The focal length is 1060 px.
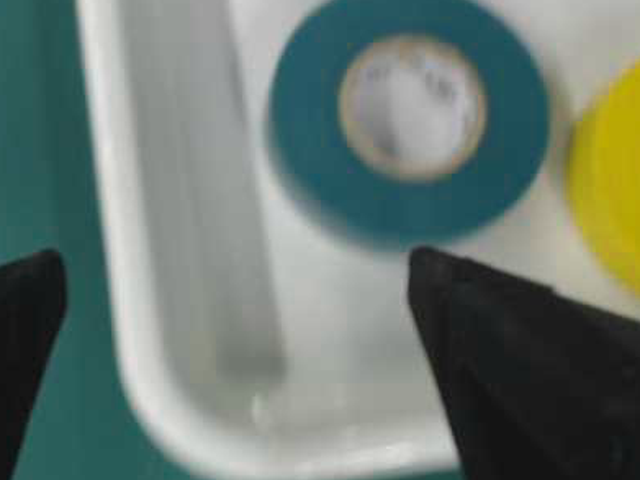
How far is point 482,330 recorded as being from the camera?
0.123 meters

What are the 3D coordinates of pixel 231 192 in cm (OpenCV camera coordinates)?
(-2.3, -1.2, 27.7)

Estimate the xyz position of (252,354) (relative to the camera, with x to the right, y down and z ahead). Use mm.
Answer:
(-17, 29, 268)

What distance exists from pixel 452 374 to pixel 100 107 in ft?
0.405

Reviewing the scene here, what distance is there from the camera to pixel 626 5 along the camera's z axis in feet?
1.016

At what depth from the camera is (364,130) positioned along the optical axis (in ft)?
0.892

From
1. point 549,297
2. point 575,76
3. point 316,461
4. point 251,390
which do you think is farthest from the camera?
point 575,76

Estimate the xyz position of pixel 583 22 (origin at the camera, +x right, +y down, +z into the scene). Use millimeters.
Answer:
(74, -61, 306)

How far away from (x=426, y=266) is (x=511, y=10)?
0.568ft

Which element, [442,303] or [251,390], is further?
[251,390]

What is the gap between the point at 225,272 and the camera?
272 millimetres

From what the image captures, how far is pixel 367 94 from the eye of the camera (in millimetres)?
275

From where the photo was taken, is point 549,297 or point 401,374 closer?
point 549,297

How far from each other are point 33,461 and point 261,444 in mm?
65

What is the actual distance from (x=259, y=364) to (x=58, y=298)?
0.122 metres

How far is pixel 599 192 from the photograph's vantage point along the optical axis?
277mm

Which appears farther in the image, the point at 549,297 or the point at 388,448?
the point at 388,448

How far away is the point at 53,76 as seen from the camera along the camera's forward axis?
277 mm

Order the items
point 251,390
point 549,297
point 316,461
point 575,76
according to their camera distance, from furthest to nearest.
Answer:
point 575,76
point 251,390
point 316,461
point 549,297

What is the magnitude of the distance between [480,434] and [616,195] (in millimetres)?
160

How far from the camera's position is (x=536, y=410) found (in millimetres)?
108

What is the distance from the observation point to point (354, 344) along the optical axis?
27.5 centimetres
